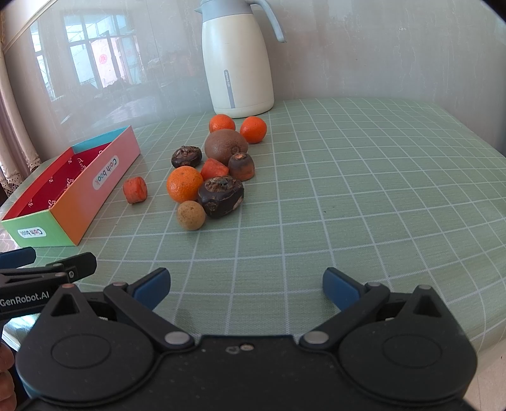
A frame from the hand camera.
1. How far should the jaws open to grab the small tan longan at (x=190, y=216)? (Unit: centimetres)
2.5 cm
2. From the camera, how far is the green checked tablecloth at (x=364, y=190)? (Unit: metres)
0.222 m
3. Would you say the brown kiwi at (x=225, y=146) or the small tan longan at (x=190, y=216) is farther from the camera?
the brown kiwi
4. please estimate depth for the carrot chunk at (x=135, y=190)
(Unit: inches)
9.9 in
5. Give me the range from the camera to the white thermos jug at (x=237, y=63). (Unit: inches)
14.2 in
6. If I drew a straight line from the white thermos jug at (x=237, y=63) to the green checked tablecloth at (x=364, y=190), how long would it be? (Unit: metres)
0.315 m
